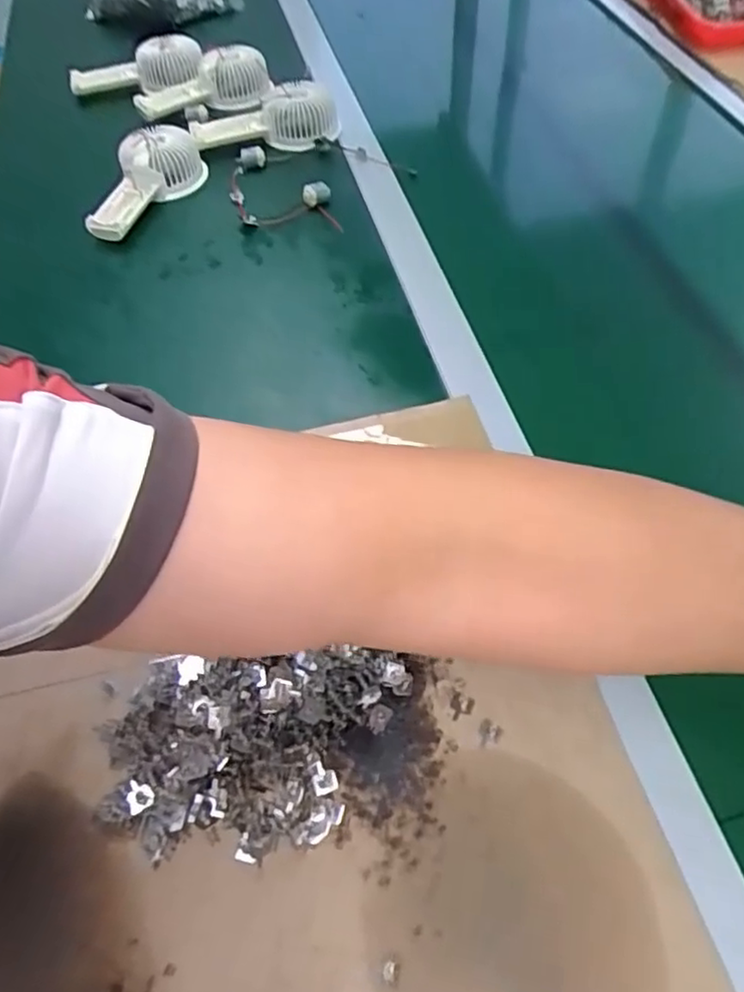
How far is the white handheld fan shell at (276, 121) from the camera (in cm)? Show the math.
Edges: (198, 149), (331, 98)
Real span ~ 15.6 cm
Apparent span = sqrt((331 - 198)**2 + (149 - 98)**2) = 142 px
Focal length ~ 660 px
Distance from the camera = focal length * real span / apparent span = 660 * 15.6 / 142 = 72.5 cm
